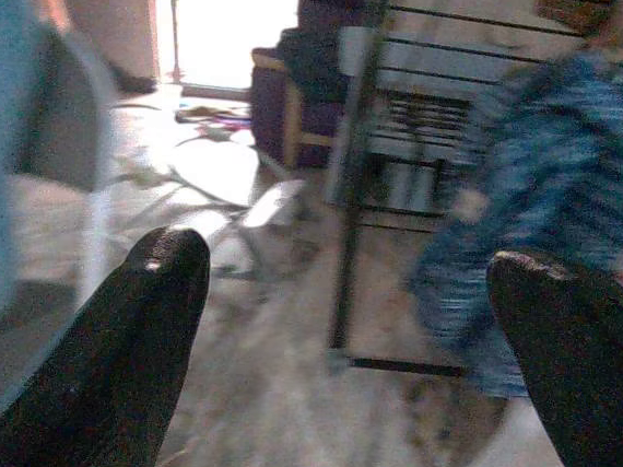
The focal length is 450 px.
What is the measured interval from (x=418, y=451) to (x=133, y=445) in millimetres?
907

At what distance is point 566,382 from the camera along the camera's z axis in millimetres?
73

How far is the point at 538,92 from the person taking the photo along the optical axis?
15.47 inches

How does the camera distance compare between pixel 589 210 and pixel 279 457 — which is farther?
pixel 279 457

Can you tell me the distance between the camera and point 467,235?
0.428 meters

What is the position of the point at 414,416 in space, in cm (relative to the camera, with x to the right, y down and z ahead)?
(21.4, 37.9, 91.3)

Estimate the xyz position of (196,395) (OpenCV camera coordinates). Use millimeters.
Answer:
(-233, 327, 901)

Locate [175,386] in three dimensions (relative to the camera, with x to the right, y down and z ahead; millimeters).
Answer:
(-26, 29, 84)

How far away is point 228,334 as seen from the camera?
3.423ft

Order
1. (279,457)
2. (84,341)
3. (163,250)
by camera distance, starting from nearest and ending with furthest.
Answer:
1. (84,341)
2. (163,250)
3. (279,457)

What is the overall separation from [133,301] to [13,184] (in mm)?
499

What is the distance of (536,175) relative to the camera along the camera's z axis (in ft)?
1.249

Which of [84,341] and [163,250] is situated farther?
[163,250]

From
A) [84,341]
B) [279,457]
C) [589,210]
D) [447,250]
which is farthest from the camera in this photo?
[279,457]

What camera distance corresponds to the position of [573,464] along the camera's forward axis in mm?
71

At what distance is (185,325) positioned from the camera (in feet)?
0.284

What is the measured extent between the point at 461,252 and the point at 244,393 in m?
0.645

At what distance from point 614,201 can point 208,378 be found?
81.2cm

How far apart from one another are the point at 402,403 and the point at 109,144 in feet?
2.500

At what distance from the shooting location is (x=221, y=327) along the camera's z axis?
1.061m

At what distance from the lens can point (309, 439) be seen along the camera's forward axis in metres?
0.849

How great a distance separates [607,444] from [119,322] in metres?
0.074

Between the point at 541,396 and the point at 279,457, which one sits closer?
the point at 541,396
